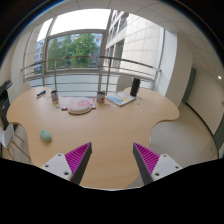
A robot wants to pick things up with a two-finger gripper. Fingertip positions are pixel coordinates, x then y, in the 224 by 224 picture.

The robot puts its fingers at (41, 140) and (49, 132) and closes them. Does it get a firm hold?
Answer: Yes

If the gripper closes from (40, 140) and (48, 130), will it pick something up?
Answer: Yes

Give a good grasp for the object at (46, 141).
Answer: [[41, 140], [50, 132]]

